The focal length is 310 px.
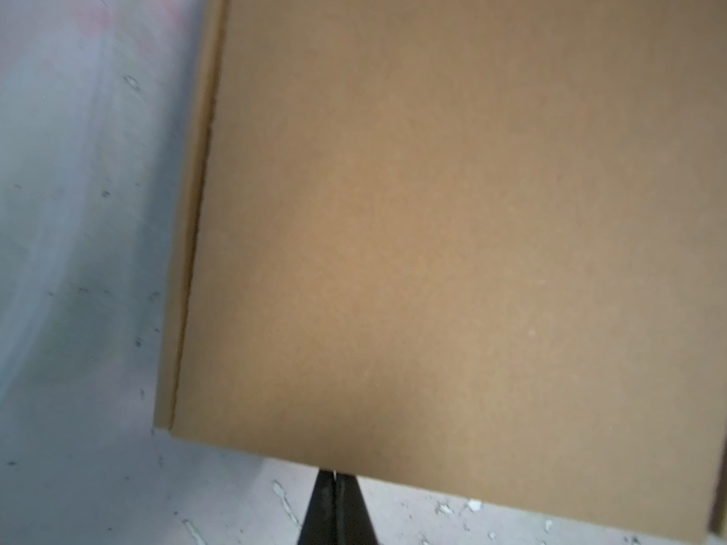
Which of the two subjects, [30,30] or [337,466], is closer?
[337,466]

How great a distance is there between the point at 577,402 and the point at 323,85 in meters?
0.111

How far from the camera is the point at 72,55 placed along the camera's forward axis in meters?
0.134

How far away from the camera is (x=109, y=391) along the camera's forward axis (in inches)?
5.08

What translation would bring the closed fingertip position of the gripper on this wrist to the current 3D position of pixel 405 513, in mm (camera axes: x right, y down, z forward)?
(29, 43, 43)

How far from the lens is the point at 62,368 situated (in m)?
0.129

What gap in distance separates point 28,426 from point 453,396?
0.642 ft

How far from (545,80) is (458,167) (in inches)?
1.34

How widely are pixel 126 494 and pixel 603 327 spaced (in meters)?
0.203

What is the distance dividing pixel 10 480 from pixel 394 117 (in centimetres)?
23.0

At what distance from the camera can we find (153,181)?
133 millimetres

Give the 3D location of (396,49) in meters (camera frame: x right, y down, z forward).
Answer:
(0.008, -0.059, 0.094)

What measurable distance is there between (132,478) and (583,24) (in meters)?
0.234

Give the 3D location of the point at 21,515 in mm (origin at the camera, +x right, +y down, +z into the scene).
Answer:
(-170, 112, 125)

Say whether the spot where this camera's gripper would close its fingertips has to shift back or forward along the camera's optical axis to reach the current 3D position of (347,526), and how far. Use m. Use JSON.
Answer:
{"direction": "back", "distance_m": 0.026}

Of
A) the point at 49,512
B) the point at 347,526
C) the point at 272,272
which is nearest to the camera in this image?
the point at 347,526

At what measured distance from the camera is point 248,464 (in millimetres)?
130

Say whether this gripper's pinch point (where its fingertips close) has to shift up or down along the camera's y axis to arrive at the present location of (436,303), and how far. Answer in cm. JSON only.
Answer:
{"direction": "up", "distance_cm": 4.9}

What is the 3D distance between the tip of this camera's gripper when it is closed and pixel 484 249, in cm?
7.7

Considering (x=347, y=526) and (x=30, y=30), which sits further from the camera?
(x=30, y=30)

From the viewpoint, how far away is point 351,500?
0.071 metres

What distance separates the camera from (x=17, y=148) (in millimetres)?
132

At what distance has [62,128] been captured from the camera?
5.23 inches

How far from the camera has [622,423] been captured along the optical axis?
3.59 inches

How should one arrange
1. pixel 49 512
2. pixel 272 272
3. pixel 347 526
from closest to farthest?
1. pixel 347 526
2. pixel 272 272
3. pixel 49 512

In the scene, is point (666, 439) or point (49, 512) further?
point (49, 512)

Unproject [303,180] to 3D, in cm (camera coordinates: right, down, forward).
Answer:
(-1.8, -2.4, 8.9)
